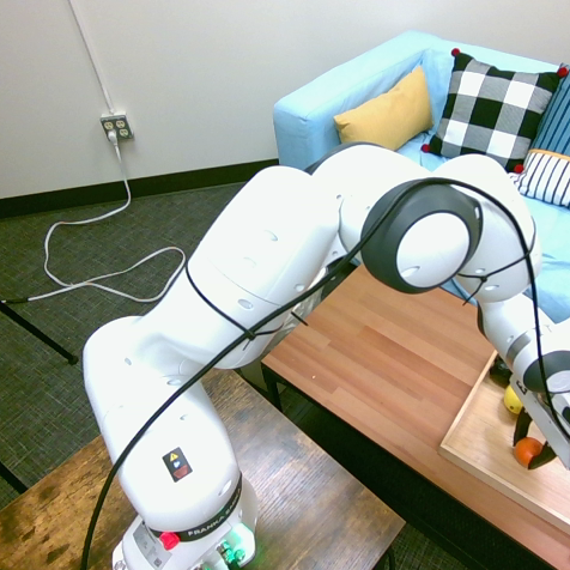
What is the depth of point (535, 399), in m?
0.84
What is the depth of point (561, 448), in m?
0.78
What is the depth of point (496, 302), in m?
0.56
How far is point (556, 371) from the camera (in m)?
0.66
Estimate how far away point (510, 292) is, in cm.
54.0
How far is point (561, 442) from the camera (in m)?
0.78
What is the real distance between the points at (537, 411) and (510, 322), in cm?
22.0
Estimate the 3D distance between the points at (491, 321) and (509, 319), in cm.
2.9
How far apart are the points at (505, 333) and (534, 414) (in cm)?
22.2
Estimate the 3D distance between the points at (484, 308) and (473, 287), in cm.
20.4
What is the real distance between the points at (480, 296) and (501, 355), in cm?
22.8
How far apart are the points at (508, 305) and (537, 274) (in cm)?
21.7
